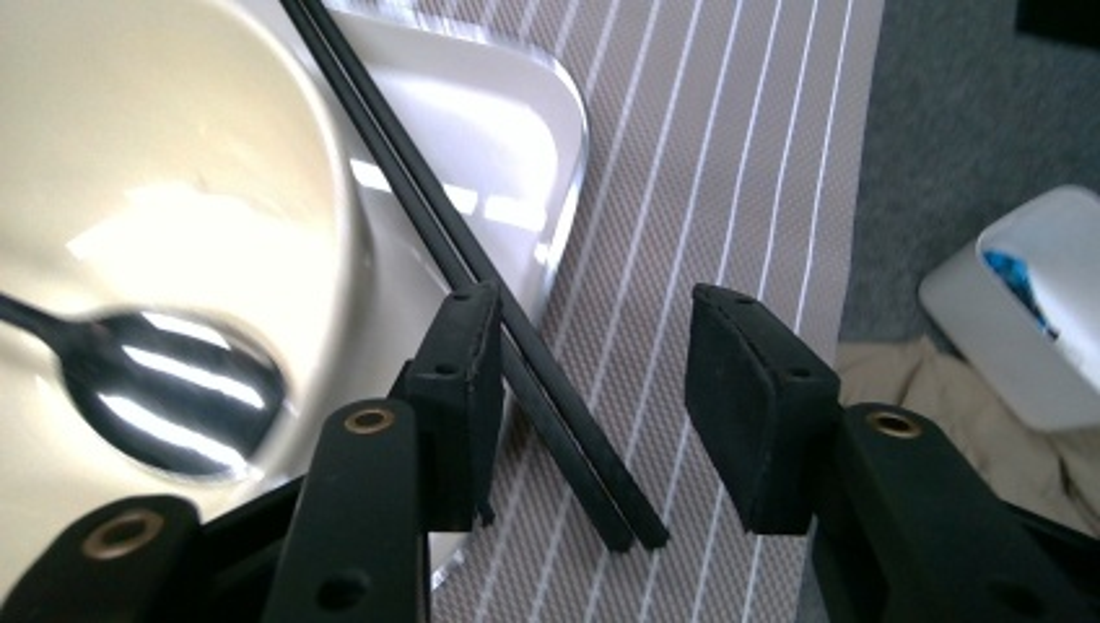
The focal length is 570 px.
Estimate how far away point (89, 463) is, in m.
0.139
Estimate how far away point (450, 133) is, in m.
0.170
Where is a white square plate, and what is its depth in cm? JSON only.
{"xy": [520, 128], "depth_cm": 16.9}
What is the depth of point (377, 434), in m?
0.068
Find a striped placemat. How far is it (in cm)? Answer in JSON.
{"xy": [727, 157], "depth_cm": 17.0}
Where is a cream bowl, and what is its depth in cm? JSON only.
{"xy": [169, 167], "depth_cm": 14.3}
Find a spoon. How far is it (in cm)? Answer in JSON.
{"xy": [180, 377], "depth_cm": 12.4}
